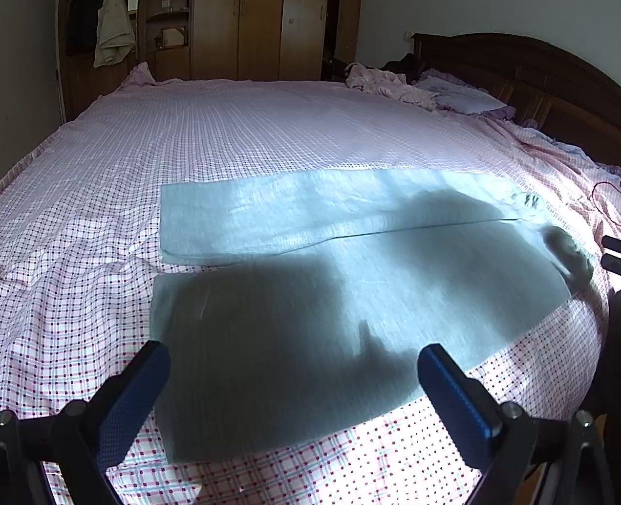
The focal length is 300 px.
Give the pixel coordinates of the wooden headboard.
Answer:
(549,81)

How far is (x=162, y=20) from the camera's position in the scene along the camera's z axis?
2011mm

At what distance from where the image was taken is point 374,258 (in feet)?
0.950

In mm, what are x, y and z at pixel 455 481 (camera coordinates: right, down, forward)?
(97, 145, 134)

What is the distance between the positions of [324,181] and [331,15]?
3.018 meters

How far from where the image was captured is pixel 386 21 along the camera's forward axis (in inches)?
85.11

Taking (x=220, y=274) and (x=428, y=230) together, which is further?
(x=428, y=230)

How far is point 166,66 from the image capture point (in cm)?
227.0

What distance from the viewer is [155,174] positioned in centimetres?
38.4

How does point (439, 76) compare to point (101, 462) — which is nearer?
point (101, 462)

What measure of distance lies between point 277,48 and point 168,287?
3000 mm

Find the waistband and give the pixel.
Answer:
(569, 257)

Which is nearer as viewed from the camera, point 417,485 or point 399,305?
point 417,485

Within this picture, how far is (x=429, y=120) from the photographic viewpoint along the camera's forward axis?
0.971 metres

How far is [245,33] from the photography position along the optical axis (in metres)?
2.242

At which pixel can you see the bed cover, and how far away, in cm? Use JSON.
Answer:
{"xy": [61, 267], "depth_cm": 21.9}

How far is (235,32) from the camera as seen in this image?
2.206 metres

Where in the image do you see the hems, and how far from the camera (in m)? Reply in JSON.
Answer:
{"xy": [163, 228], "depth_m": 0.289}

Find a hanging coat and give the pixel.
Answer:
(112,17)

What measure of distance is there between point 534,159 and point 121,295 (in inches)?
49.79

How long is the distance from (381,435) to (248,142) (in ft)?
1.643

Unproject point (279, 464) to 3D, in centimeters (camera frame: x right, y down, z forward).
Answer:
(-1.6, 12.2, 14.1)

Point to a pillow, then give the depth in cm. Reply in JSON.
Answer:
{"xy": [461, 96], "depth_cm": 144.7}
